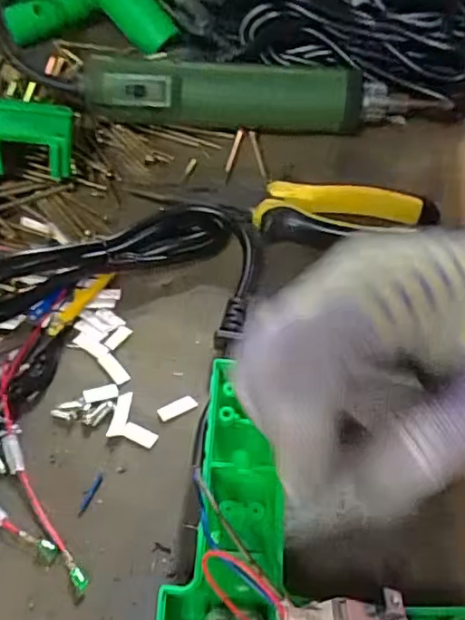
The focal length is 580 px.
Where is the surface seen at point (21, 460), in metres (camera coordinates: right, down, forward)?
(-0.102, 0.073, 0.271)

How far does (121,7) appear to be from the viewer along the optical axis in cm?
45.9

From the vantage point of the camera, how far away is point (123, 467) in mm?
273

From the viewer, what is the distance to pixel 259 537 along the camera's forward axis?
22.9cm

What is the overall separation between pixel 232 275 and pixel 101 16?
0.27 meters

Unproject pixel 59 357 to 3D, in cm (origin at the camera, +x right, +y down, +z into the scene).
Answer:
(-9.4, 2.7, 31.0)

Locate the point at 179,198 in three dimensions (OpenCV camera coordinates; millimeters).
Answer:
(-34, -68, 377)

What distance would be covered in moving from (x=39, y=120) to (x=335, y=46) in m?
0.23

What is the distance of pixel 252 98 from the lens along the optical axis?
41.0cm

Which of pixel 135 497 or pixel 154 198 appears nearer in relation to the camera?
pixel 135 497

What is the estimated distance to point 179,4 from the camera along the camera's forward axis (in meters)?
0.47

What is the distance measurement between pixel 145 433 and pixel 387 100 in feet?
0.95

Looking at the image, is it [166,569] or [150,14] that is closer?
[166,569]

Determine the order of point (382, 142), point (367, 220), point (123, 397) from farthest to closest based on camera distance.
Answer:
point (382, 142)
point (367, 220)
point (123, 397)

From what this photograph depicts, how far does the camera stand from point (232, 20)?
0.47 meters

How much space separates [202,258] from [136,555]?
0.18 m

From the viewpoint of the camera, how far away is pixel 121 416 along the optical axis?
28.8cm

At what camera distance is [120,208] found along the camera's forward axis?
0.39 m

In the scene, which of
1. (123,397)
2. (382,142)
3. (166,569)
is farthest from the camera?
(382,142)

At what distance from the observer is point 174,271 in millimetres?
348

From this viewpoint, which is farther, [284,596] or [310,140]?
[310,140]

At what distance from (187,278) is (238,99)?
0.461 feet

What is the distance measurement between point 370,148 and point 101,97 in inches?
7.25
